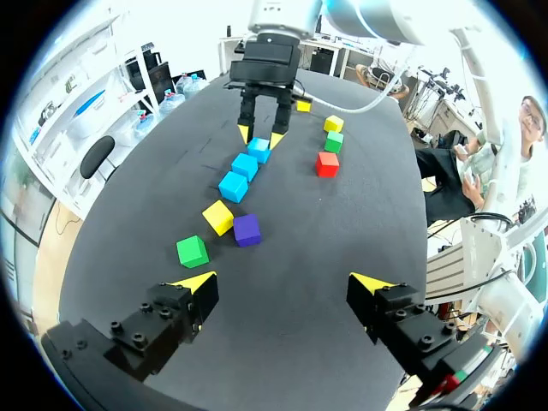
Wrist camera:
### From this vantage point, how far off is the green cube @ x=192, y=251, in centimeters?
Estimated at 19.5 centimeters.

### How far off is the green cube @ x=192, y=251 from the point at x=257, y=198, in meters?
It comes to 0.124 meters.

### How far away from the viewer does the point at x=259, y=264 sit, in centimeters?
Estimated at 22.3 centimeters.

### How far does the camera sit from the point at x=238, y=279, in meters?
Its depth is about 0.211 meters.

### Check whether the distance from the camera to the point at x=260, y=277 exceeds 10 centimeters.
Yes.

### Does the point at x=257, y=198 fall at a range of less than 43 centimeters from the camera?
Yes.

